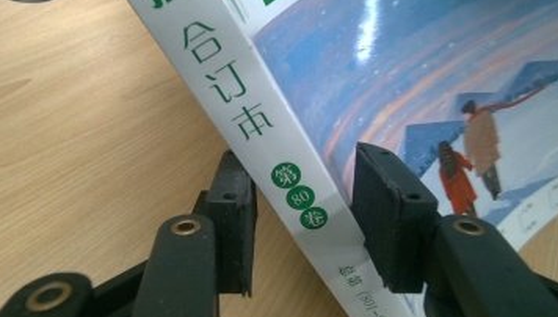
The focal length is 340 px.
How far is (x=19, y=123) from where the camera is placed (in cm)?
20.3

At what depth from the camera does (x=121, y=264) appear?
0.170m

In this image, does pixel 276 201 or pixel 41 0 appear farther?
pixel 41 0

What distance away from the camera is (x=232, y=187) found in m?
0.079

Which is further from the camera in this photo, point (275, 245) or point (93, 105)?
point (93, 105)

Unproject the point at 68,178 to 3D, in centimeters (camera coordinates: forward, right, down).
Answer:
(19.0, -12.1, 1.1)

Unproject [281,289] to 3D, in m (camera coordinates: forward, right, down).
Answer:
(0.183, 0.001, 0.070)

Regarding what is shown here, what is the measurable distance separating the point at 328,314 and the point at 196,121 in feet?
0.487

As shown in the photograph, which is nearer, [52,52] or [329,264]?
[329,264]

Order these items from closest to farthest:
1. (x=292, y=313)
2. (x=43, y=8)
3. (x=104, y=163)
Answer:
1. (x=292, y=313)
2. (x=104, y=163)
3. (x=43, y=8)

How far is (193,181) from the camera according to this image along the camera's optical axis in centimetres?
20.9

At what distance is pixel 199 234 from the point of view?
6.6 cm

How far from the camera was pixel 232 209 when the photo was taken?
0.073 metres

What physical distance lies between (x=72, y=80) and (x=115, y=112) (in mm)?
43

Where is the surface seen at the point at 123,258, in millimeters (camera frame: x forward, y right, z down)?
(172, -80, 51)

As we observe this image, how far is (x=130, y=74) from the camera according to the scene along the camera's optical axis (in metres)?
0.250

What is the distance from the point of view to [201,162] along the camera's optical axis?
218 millimetres

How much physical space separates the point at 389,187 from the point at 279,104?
0.031 metres

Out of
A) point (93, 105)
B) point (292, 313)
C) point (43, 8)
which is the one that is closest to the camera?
point (292, 313)

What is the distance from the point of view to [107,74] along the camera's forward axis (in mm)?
244

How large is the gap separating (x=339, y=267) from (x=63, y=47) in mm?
263

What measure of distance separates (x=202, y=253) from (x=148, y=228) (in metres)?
0.139

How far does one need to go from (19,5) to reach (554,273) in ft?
1.462
